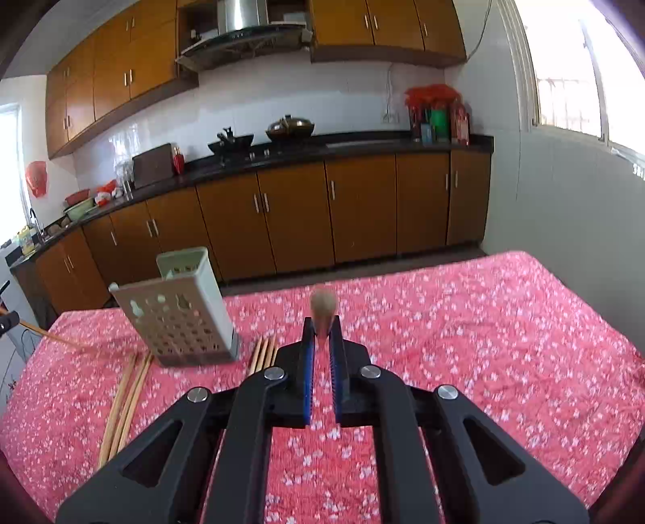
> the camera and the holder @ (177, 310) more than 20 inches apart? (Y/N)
N
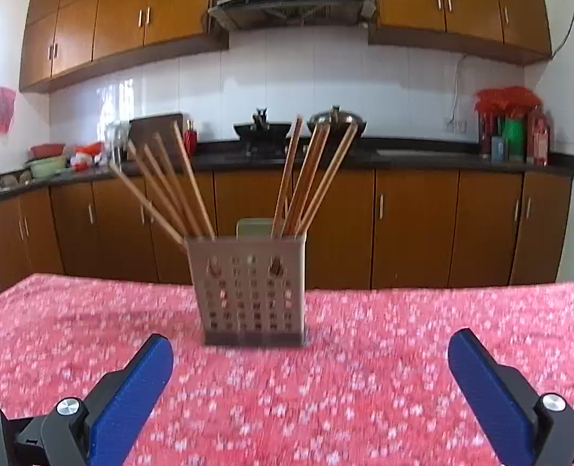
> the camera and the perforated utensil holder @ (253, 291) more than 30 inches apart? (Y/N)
N
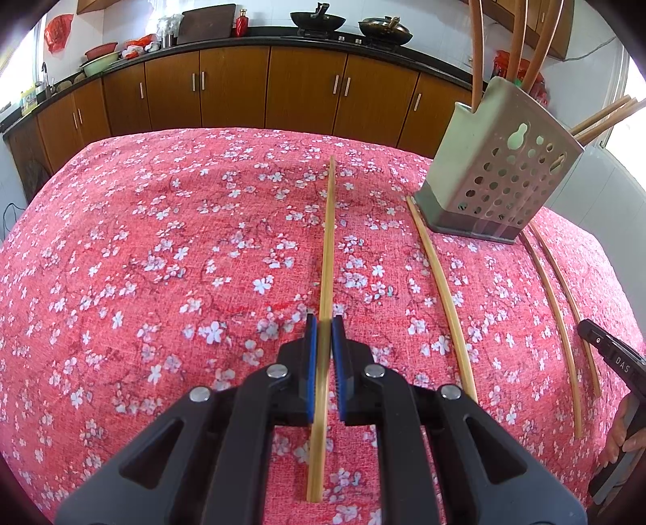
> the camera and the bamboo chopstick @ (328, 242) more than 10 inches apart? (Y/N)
N
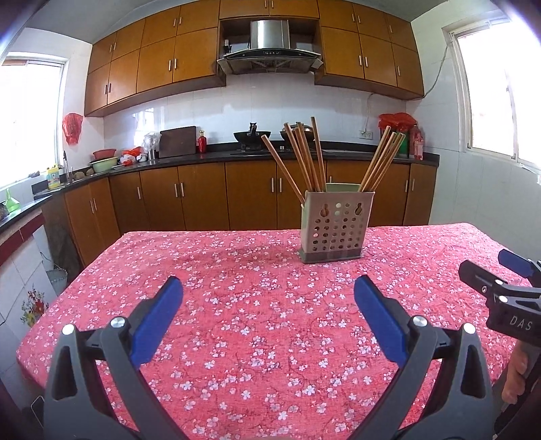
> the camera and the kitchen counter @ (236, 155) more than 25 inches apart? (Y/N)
Y
